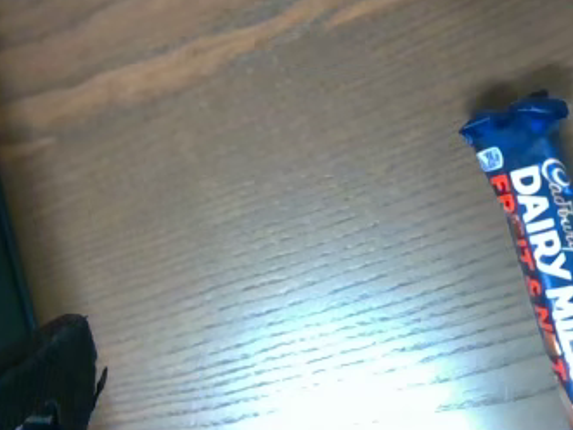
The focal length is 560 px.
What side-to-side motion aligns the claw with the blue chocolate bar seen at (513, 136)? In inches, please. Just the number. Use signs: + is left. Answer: -2.1
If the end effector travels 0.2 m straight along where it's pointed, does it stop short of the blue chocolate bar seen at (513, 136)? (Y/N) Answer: N.
